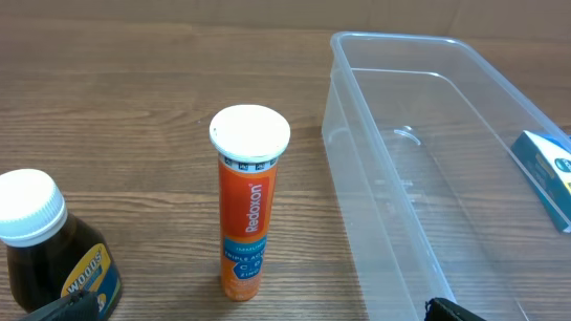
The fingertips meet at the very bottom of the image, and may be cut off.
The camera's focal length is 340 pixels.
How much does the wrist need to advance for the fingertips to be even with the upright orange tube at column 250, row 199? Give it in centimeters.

6.3 centimeters more.

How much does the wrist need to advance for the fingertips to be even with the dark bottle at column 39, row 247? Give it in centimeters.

5.2 centimeters more.

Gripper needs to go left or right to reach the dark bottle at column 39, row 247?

Looks like left.

